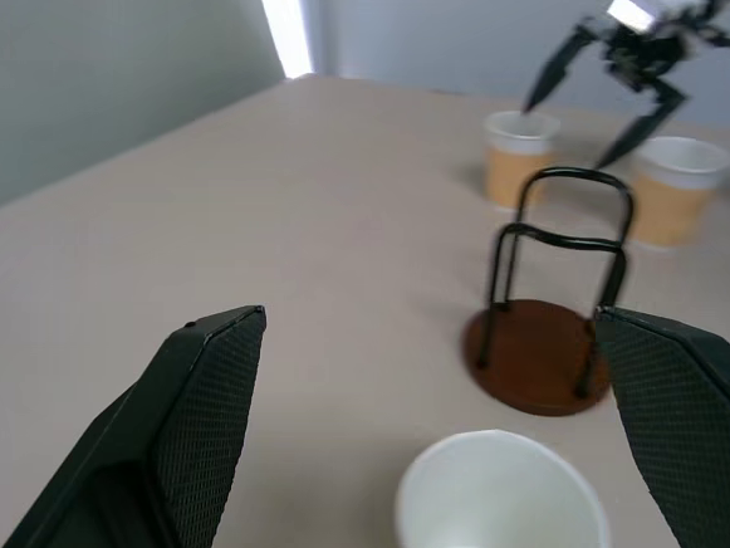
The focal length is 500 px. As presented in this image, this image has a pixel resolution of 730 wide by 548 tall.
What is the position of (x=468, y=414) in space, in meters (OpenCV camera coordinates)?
(0.060, 0.082, 0.287)

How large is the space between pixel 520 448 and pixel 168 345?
0.564 ft

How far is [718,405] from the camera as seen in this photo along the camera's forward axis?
6.6 cm

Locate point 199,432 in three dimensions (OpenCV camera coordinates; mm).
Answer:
(-24, 23, 71)

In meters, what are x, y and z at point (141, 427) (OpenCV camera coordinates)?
(-0.028, 0.019, 0.061)

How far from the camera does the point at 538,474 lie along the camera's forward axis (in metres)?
0.202

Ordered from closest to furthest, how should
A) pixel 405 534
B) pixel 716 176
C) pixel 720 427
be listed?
1. pixel 720 427
2. pixel 405 534
3. pixel 716 176

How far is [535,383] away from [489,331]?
1.67 inches

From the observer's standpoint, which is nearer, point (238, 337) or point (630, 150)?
point (238, 337)

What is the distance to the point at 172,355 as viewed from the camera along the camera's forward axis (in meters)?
0.073

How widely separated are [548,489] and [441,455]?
45 millimetres

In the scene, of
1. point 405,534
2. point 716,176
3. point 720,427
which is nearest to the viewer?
point 720,427

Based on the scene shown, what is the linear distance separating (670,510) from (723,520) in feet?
0.038

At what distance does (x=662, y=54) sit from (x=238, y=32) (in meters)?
0.737

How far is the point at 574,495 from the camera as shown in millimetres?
191

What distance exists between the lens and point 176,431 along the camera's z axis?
6.5 cm

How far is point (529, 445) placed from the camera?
20.3cm

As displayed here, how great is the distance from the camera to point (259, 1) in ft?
2.953

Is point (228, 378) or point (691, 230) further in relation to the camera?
point (691, 230)

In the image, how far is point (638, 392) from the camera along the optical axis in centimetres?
8.5

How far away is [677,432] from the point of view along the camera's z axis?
0.244 feet

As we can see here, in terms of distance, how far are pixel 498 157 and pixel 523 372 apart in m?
0.239

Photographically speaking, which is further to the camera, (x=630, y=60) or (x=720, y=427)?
(x=630, y=60)
